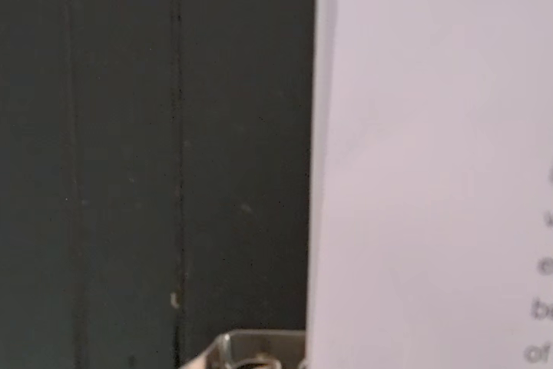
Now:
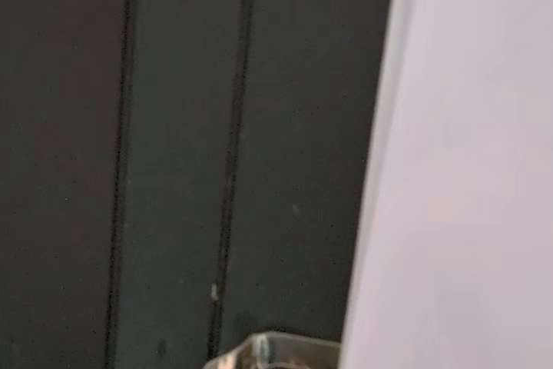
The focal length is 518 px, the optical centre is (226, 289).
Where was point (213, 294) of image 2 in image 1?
moved
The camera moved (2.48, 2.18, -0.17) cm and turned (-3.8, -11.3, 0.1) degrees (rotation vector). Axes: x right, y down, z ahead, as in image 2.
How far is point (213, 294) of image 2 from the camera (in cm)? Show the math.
In image 1: it moved, so can't triangulate
Depth by eye ≈ 9.4 cm
